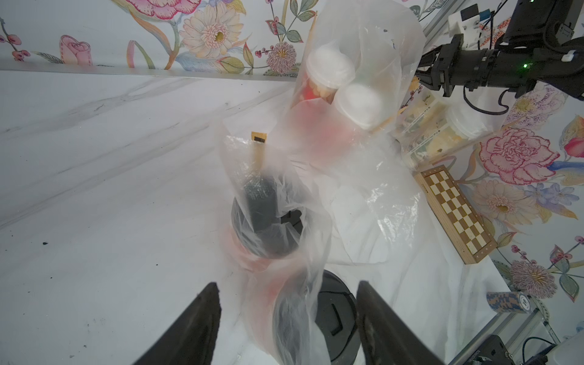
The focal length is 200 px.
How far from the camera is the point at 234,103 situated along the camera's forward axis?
0.493 meters

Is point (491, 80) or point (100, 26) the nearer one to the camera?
point (491, 80)

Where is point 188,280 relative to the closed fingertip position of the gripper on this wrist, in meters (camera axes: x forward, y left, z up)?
(0.219, 0.154, -0.097)

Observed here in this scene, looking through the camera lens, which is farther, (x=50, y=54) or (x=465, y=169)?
(x=465, y=169)

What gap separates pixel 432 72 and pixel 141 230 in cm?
56.3

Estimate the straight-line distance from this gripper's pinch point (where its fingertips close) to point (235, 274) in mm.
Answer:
278

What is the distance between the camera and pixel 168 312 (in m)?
0.291

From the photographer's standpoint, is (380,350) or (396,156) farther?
(396,156)

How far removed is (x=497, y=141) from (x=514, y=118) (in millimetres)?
62

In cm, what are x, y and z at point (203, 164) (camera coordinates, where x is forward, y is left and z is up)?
(40.2, 16.7, 2.4)

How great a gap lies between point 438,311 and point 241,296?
42.0 centimetres

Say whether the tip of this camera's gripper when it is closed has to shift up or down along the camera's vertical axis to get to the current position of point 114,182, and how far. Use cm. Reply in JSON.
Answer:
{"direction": "up", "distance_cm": 4.3}

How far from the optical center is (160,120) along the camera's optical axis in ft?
1.348

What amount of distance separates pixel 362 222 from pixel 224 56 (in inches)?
20.09

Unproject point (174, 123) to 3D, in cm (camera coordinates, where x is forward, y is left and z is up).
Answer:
(41.8, 23.4, 10.3)

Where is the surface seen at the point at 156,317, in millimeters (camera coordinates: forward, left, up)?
(284, 184, -182)

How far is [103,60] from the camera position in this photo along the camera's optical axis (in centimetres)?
43.3

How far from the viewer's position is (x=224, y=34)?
18.76 inches

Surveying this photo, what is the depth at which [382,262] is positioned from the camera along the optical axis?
44.3cm

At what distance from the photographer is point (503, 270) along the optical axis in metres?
0.595

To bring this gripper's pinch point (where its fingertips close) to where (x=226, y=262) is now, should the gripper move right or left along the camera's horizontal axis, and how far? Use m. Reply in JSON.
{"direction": "left", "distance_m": 0.104}

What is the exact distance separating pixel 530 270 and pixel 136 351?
89.0 centimetres

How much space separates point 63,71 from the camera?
39.3cm

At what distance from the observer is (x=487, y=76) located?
13.31 inches

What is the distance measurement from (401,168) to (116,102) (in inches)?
27.40

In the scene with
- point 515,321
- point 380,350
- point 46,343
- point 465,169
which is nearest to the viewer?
point 380,350

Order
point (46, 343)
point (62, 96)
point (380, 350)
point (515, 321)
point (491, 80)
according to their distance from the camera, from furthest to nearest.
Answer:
point (515, 321) > point (62, 96) > point (491, 80) > point (46, 343) > point (380, 350)
